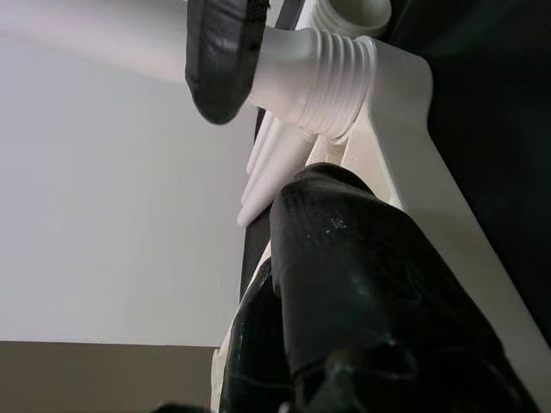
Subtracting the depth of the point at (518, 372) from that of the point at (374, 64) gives 5.8 cm.
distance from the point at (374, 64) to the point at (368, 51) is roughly 0.8 cm
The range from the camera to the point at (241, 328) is 8.4 cm.
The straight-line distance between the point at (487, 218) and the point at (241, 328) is 10.1 cm.
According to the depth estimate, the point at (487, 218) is 13.0 cm from the camera.
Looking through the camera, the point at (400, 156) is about 14.8 cm away.
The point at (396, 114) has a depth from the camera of 16.6 cm.
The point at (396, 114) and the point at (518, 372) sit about 11.3 cm from each other.
